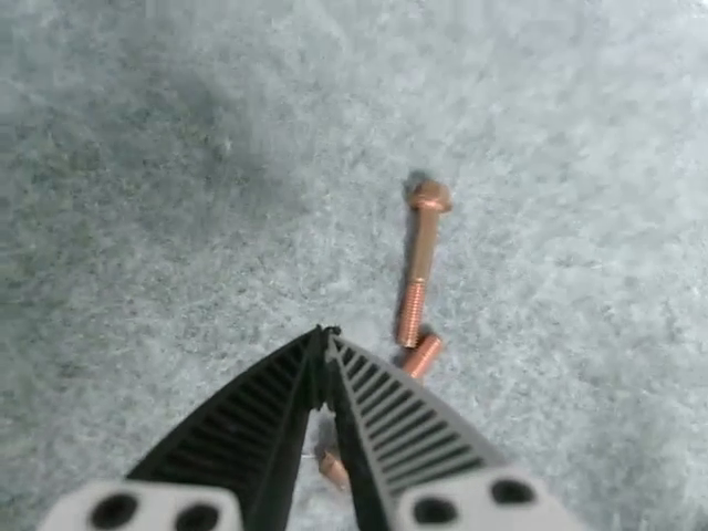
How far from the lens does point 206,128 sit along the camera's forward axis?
0.21 meters

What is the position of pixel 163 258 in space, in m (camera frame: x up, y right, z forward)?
(0.003, -0.076, 0.199)

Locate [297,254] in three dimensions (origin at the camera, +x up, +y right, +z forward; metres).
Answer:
(0.004, -0.025, 0.210)

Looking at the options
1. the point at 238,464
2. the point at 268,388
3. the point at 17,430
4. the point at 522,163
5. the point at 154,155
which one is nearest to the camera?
the point at 238,464

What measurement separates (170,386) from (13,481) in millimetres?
60

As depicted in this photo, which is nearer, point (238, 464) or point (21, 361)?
point (238, 464)

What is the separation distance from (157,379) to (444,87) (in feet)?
0.60

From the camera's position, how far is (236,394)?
104 mm

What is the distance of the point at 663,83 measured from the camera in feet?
0.92

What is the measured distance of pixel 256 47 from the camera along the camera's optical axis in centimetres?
22.6

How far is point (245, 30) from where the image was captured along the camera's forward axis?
22.6 centimetres

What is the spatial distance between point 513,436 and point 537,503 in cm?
15.5

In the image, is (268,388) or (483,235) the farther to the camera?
(483,235)

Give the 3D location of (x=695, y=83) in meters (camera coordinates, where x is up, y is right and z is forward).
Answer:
(0.104, 0.195, 0.286)

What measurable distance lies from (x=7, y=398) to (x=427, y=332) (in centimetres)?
16.1

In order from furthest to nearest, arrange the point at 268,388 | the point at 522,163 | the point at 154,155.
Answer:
the point at 522,163 → the point at 154,155 → the point at 268,388

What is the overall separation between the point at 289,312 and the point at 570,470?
0.14 metres

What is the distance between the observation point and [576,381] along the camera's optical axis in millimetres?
229

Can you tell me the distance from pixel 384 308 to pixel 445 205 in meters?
0.05

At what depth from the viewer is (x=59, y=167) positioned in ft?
0.65

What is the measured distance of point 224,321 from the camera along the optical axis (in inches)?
7.81

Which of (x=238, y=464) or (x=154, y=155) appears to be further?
(x=154, y=155)

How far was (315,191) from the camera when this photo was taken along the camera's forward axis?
8.59 inches
